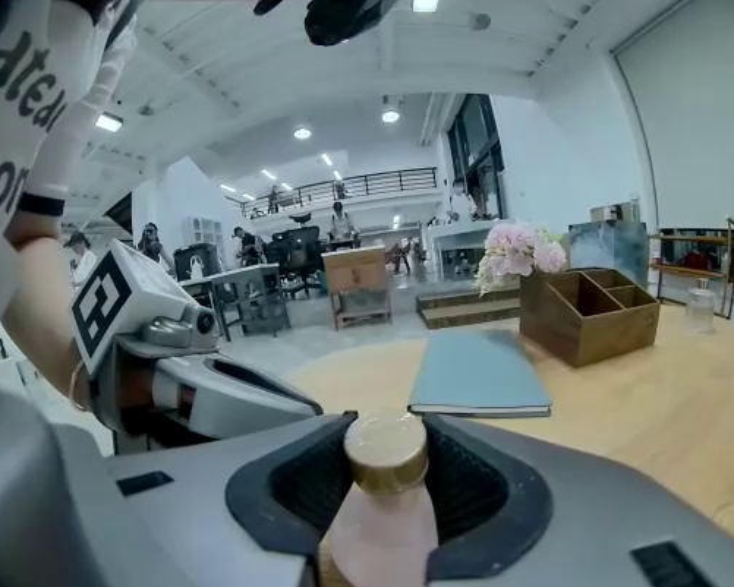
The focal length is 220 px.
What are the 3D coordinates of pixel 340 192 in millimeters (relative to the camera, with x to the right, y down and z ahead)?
(-854, -3141, 6518)

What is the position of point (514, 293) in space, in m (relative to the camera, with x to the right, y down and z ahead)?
(1.542, -0.010, 1.989)

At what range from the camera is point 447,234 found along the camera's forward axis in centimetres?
290.9

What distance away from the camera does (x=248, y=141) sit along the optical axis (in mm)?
5120

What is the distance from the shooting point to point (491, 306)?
72.07 inches

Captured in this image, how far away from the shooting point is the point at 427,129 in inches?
218.40

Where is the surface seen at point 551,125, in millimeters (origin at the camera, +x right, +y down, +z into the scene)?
(2263, -2196, 1810)

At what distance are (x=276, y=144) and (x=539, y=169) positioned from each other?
20.841 feet

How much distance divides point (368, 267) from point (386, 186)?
5425 millimetres

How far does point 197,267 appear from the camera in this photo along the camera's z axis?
255.3 cm

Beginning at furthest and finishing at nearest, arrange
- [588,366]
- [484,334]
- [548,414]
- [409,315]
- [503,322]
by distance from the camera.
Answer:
[409,315]
[503,322]
[484,334]
[588,366]
[548,414]

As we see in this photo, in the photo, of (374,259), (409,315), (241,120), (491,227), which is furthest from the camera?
(241,120)

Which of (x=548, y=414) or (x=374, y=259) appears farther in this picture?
(x=374, y=259)

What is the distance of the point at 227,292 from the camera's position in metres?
2.773

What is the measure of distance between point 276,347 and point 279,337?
346 mm

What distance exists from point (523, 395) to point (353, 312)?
221.8 cm

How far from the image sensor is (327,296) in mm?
2697

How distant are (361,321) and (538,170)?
127.18 inches

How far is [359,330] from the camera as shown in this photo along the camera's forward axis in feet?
7.045

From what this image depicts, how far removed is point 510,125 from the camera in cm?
267.6

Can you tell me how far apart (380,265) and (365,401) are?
1871 millimetres

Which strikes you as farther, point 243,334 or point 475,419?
point 243,334

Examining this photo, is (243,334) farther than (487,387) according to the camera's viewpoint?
Yes
